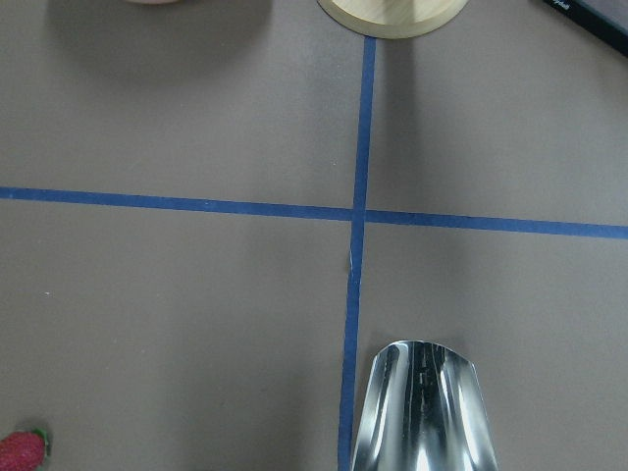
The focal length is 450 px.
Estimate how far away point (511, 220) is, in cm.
35.5
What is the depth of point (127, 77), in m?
0.389
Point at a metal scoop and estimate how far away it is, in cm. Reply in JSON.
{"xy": [424, 422], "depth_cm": 31.5}
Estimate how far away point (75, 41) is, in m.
0.397
